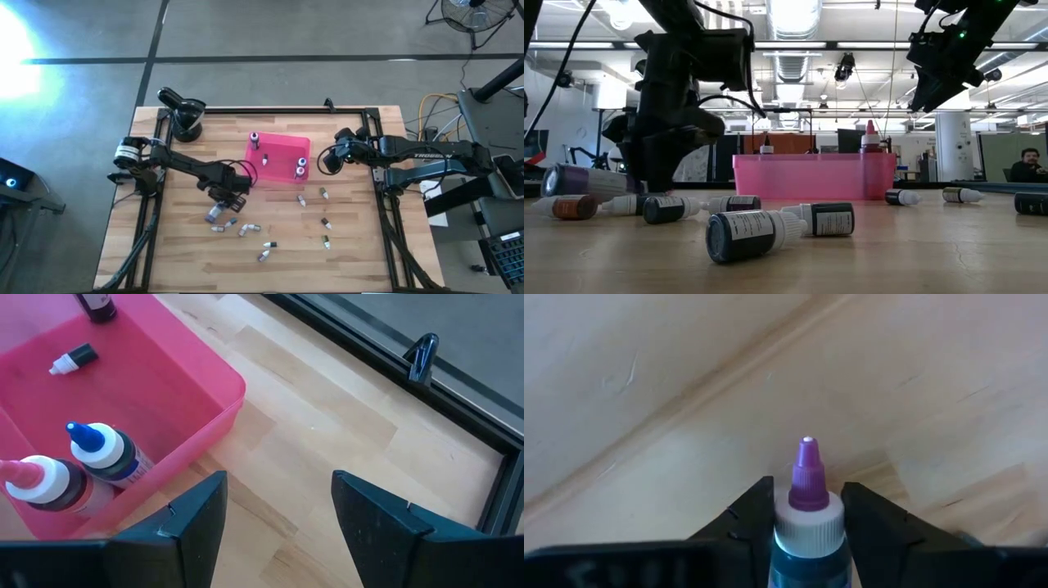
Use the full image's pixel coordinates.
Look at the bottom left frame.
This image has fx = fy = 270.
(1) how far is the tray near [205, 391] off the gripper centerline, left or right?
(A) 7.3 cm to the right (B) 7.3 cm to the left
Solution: (B) 7.3 cm to the left
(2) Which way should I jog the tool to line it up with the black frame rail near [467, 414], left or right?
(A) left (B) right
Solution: (B) right
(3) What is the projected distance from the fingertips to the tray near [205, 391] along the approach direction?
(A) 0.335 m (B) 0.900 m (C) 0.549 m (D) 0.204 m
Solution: (D) 0.204 m
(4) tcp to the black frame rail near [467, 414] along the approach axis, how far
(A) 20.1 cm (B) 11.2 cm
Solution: (A) 20.1 cm
